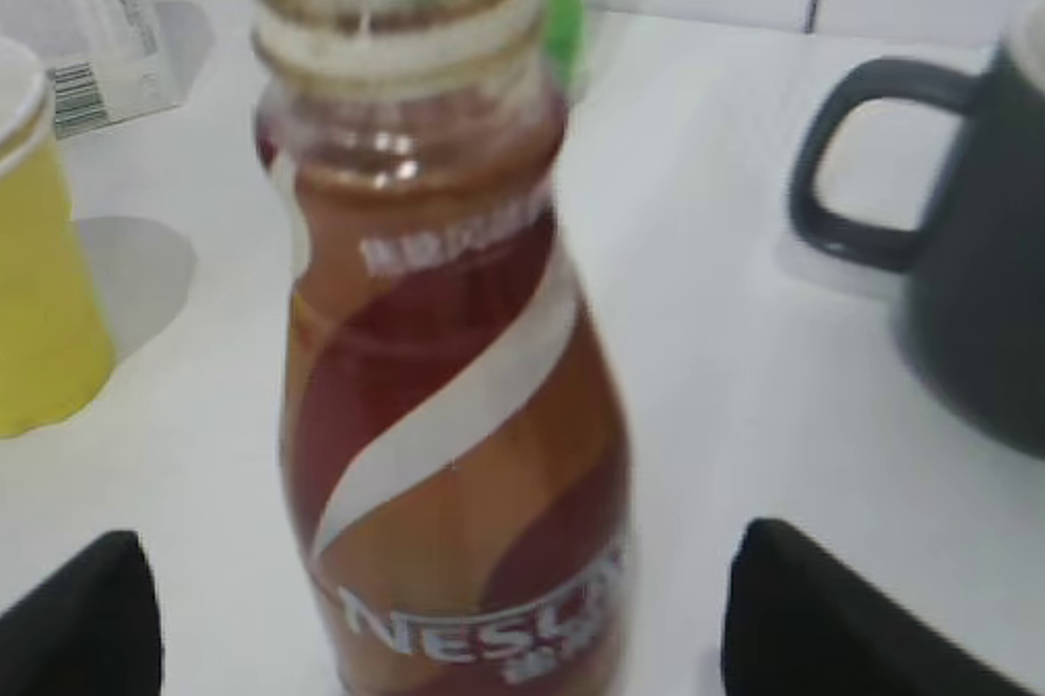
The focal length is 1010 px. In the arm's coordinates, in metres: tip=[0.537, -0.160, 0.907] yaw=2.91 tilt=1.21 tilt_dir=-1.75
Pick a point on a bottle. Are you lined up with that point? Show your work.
Bottle: at (453, 414)
Going straight down, the gripper lands at: (447, 608)
Gap right in the image ≈ 0.003 m
Gap up in the image ≈ 0.008 m
Image right, in the arm's axes = (cos(yaw), sin(yaw)) = (cos(2.91), sin(2.91)) = (-0.973, 0.230)
Image up, in the arm's axes = (-sin(yaw), cos(yaw)) = (-0.230, -0.973)
Move = gap right × image right + gap up × image up = 0.003 × (-0.973, 0.230) + 0.008 × (-0.230, -0.973) = (-0.005, -0.007) m
New position = tip + move = (0.537, -0.160) + (-0.005, -0.007) = (0.532, -0.167) m
Length of the move = √((-0.005)² + (-0.007)²) = 0.009 m
Lined up (within 0.02 m)? 0.009 < 0.02, so yes
